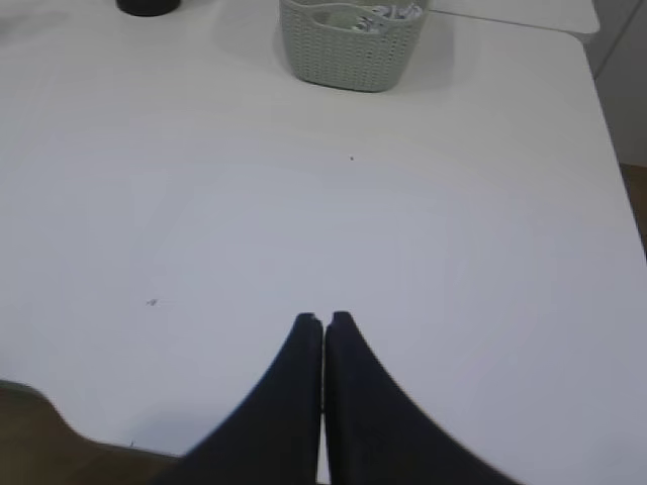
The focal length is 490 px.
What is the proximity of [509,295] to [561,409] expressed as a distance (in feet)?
0.292

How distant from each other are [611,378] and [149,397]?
0.318 m

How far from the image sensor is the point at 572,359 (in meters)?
0.361

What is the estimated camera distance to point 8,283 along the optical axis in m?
0.366

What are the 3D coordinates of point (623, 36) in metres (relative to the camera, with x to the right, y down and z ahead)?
(0.679, -0.426, 1.140)

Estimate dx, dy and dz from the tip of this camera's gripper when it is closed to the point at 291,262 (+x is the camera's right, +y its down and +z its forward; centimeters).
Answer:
(-2.6, 0.6, 27.5)

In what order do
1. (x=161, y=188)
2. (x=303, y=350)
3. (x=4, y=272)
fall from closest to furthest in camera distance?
(x=303, y=350), (x=4, y=272), (x=161, y=188)

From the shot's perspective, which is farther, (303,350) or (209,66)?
(209,66)

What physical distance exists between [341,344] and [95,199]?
38.0cm

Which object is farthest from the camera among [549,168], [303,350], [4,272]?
[549,168]

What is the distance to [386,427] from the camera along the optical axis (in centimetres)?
7.2

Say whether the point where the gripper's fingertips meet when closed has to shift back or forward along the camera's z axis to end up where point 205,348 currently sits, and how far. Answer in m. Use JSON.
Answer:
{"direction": "forward", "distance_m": 0.224}

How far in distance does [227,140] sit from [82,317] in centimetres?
20.7

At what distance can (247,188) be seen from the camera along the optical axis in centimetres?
44.1

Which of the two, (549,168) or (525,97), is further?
(525,97)

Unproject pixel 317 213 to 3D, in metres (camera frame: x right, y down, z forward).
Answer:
(-0.007, -0.008, 0.429)

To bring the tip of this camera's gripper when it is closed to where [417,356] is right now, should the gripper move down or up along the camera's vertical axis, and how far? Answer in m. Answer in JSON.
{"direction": "down", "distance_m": 0.069}

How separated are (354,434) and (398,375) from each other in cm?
28.8

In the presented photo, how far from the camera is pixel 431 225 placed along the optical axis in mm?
431

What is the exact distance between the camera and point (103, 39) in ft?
1.865

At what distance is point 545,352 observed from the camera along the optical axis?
363 millimetres

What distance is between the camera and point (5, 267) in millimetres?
374

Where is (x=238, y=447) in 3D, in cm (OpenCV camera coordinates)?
(-1.2, 3.0, 6.7)

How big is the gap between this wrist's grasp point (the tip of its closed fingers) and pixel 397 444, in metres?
0.055

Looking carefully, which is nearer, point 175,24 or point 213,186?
point 213,186

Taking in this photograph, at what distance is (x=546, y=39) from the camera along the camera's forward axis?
2.080 ft
